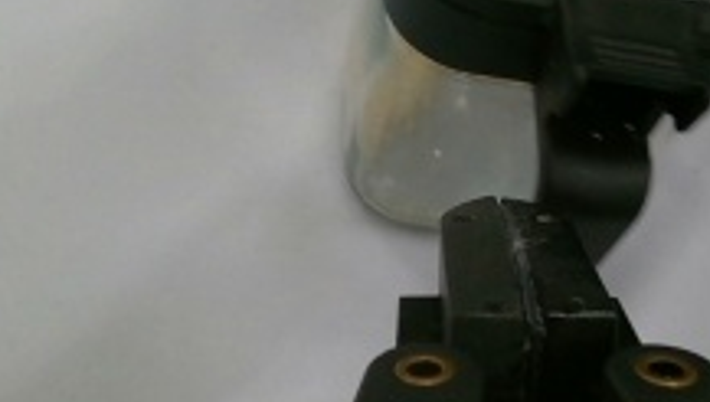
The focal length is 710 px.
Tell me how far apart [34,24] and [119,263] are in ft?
0.250

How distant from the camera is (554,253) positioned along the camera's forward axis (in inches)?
3.53

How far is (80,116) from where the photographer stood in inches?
7.58

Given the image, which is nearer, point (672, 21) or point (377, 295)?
point (672, 21)

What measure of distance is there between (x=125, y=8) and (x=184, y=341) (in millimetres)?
101

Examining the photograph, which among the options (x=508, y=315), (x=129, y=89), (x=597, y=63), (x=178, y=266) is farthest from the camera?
(x=129, y=89)

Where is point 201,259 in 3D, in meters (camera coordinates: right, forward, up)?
(-0.037, 0.177, -0.015)

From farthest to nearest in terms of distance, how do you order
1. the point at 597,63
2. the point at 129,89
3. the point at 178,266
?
the point at 129,89, the point at 178,266, the point at 597,63

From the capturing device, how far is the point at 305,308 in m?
0.174

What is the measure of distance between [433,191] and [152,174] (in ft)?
0.237

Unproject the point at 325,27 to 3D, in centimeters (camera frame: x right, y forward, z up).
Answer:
(-0.8, 21.7, 5.1)

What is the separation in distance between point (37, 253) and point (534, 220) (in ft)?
0.409

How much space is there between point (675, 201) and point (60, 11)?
0.602 feet

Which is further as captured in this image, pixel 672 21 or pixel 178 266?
pixel 178 266

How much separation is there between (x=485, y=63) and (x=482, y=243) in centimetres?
3.9

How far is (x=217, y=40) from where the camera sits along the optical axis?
0.210 meters

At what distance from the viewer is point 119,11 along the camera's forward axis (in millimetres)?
210

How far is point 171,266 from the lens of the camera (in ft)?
0.575

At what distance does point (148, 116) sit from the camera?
0.640 feet

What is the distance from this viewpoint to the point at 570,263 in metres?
0.087

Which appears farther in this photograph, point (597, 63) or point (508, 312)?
point (597, 63)

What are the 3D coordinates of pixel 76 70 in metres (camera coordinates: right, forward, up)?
(-0.073, 0.199, 0.034)

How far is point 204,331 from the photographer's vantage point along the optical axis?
16.8 centimetres
